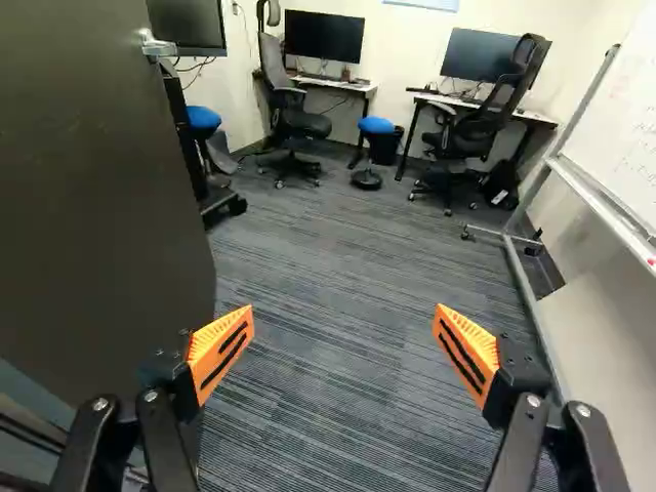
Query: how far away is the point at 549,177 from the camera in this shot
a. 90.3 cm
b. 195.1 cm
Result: b
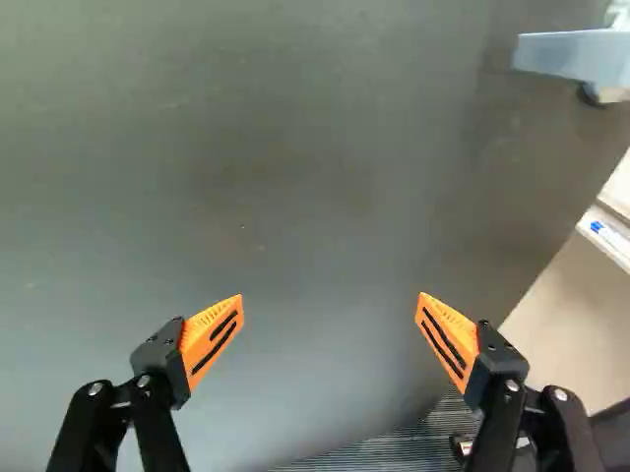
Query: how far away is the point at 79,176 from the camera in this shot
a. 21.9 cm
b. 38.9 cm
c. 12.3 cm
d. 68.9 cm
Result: a
